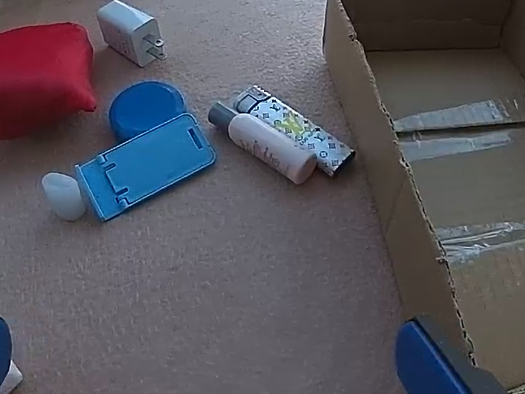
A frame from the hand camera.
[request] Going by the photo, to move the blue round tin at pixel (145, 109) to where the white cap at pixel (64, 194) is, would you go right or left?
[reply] Left.
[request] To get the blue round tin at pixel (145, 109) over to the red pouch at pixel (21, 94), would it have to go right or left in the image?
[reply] Left.
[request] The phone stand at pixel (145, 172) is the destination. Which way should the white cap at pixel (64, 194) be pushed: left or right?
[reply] Right.
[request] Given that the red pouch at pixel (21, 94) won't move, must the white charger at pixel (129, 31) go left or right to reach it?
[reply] Left.
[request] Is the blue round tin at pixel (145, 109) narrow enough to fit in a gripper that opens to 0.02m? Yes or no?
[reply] No.
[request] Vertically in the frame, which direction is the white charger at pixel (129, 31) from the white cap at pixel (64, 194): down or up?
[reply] Up.
